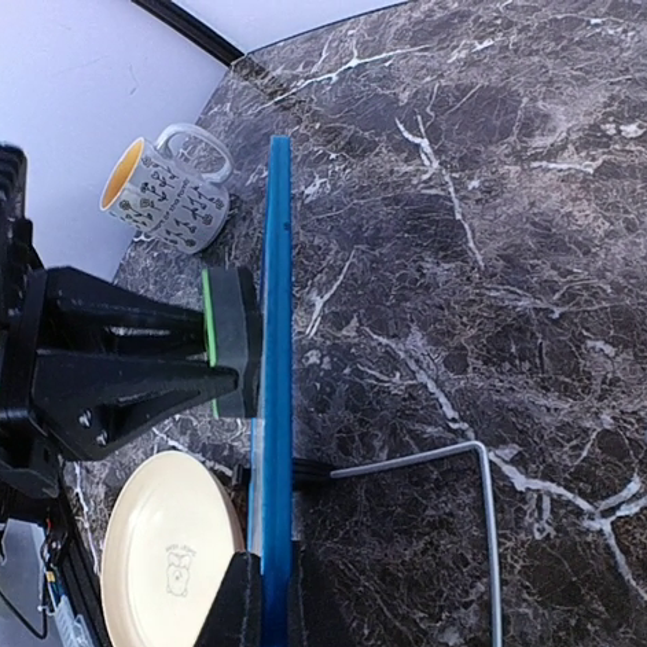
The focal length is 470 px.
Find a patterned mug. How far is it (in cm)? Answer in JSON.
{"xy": [172, 202], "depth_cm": 45.3}
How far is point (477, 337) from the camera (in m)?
0.24
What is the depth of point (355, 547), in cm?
24.7
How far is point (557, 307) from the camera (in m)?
0.21
